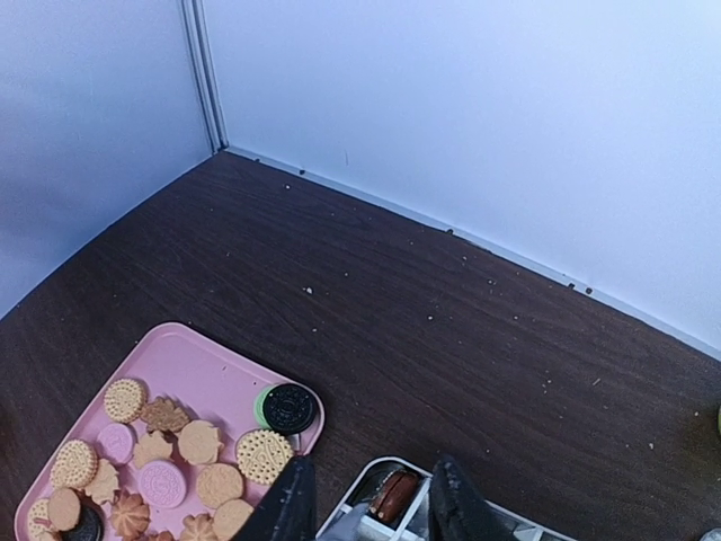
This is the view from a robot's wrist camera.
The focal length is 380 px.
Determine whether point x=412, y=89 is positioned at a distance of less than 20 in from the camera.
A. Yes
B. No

A.

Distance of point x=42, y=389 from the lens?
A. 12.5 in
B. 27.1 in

A.

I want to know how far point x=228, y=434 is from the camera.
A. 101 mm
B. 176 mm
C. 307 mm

C.

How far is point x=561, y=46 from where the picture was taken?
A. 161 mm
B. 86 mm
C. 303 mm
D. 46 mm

C.

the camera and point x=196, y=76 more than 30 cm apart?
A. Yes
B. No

A.

